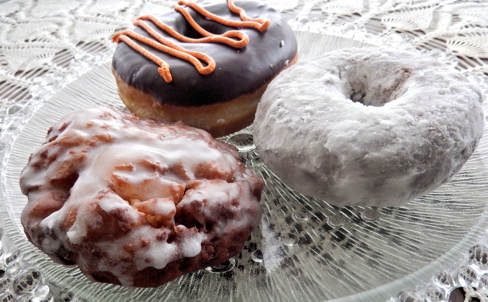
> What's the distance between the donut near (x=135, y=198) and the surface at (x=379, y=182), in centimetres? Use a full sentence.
Going straight from the donut near (x=135, y=198) to the surface at (x=379, y=182) covers 9.5 cm.
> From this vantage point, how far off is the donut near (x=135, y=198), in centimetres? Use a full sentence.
Along the camera's viewing axis, the donut near (x=135, y=198) is 24.8 cm out.
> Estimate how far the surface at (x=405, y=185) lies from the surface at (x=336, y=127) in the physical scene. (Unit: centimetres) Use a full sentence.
The segment joining the surface at (x=336, y=127) and the surface at (x=405, y=185) has a length of 3.5 cm.
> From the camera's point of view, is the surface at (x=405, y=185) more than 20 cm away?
Yes.
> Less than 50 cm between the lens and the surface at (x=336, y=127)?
Yes.
